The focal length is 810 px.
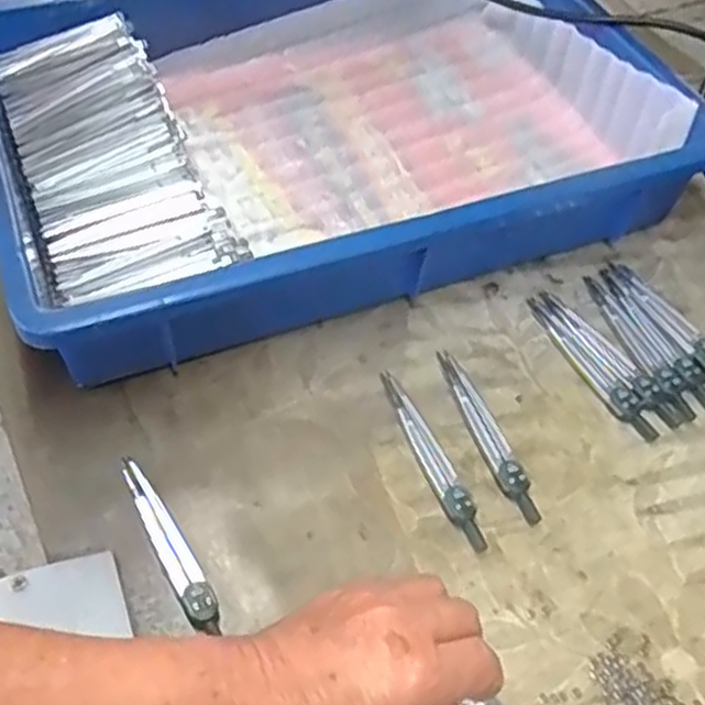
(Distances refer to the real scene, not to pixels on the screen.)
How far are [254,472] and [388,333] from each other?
11.8cm

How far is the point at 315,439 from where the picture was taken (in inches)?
17.21

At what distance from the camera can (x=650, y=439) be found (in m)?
0.449

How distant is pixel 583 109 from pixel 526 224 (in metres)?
0.167

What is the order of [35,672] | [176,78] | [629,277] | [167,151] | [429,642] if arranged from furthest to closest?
[176,78]
[629,277]
[167,151]
[429,642]
[35,672]

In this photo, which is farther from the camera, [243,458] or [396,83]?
[396,83]

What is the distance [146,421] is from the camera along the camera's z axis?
1.417 feet

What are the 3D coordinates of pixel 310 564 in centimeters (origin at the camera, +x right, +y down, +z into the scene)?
(-2.0, 10.3, 39.4)

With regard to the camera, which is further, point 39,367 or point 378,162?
point 378,162

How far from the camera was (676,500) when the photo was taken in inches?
16.93

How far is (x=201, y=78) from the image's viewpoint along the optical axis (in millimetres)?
591

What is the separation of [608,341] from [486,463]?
117mm

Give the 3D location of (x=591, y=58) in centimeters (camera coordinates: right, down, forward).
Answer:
(16.5, -20.3, 56.0)

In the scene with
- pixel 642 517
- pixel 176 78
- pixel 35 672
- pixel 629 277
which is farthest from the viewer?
pixel 176 78

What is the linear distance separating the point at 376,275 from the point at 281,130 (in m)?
0.173

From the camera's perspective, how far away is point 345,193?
0.534 metres

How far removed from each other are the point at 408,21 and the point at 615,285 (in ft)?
0.888

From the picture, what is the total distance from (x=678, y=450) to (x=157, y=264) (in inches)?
11.99

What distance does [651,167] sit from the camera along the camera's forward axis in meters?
0.468

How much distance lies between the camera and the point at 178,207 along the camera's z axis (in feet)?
1.526

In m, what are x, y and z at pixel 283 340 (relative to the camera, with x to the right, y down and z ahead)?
(-0.041, -0.007, 0.471)

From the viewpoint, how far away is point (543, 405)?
0.461 meters
